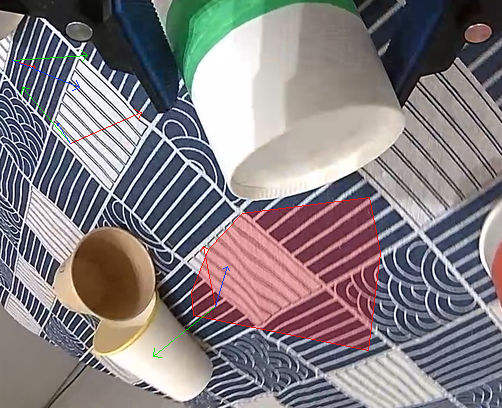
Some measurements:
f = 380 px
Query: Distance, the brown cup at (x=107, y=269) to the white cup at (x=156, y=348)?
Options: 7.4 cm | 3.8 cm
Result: 7.4 cm
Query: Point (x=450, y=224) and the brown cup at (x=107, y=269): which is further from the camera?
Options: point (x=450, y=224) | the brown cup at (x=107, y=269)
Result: the brown cup at (x=107, y=269)
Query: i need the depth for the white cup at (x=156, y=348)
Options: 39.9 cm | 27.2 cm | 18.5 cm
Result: 27.2 cm
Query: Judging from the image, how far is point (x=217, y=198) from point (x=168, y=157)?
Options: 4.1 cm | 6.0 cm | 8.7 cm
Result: 4.1 cm
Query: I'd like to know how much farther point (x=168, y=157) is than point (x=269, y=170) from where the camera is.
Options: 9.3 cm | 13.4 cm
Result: 13.4 cm
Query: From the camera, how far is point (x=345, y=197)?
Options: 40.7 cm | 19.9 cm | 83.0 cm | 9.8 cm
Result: 19.9 cm
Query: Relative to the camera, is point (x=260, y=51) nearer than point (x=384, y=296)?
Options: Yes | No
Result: Yes
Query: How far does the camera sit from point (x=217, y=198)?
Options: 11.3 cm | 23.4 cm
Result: 23.4 cm
